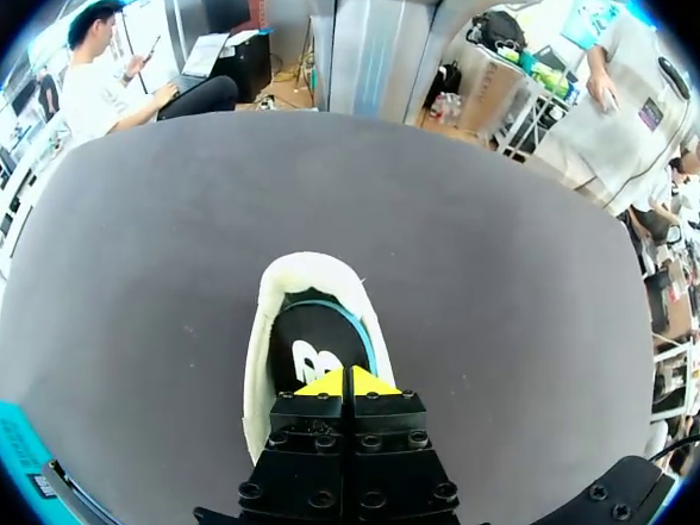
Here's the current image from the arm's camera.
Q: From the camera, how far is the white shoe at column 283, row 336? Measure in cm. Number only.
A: 12.1
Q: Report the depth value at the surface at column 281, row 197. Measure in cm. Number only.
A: 26.4
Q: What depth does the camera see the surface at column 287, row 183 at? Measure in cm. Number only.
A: 27.3
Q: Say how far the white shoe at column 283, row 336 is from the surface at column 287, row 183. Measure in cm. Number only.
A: 20.2
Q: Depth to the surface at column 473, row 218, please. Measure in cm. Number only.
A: 27.9
